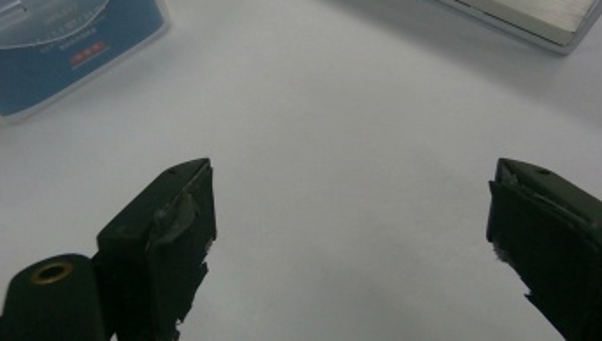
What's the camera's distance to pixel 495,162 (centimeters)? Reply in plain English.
From the lens, pixel 495,162 is about 18.7 cm away.
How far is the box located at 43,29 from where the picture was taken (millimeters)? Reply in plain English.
Along the camera's viewing axis, the box located at 43,29 is 188 mm out.
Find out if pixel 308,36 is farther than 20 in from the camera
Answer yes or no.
no
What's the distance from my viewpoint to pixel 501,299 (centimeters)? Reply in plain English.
Pixel 501,299 has a depth from the camera of 15.6 cm.
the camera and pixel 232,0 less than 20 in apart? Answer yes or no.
yes
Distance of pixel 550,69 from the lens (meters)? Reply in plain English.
The camera is separated from pixel 550,69 by 0.212 m.
